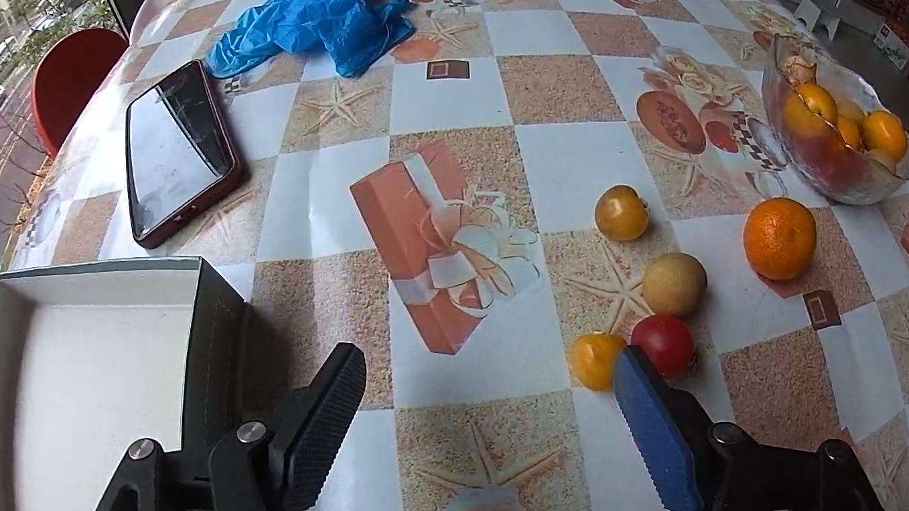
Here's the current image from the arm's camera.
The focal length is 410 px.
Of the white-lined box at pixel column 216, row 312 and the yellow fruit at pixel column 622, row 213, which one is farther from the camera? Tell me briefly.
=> It would be the yellow fruit.
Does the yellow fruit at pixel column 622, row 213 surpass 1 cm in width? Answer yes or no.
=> Yes.
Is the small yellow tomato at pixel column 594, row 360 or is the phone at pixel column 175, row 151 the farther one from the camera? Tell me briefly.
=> The farther one is the phone.
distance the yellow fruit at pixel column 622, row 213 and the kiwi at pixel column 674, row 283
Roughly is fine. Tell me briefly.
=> I get 4 cm.
